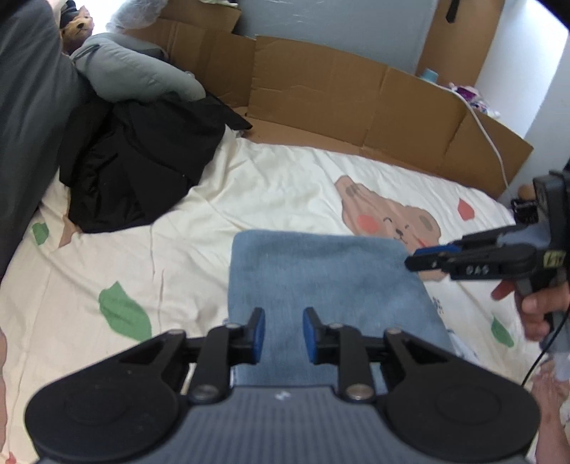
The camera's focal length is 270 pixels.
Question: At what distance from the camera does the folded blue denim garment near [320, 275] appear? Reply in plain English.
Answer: 26.2 cm or so.

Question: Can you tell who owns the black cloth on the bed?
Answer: No, I can't tell who owns the black cloth from this photo.

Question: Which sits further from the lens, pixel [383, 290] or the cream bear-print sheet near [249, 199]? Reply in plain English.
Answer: The cream bear-print sheet near [249, 199] is further.

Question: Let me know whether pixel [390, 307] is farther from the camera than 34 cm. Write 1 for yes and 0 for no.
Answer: 0

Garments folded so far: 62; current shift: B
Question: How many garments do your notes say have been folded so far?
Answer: The notes say 62 garments have been folded so far.

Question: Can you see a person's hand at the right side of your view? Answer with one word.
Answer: Yes

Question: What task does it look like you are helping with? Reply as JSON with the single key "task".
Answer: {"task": "folding a garment on a bed"}

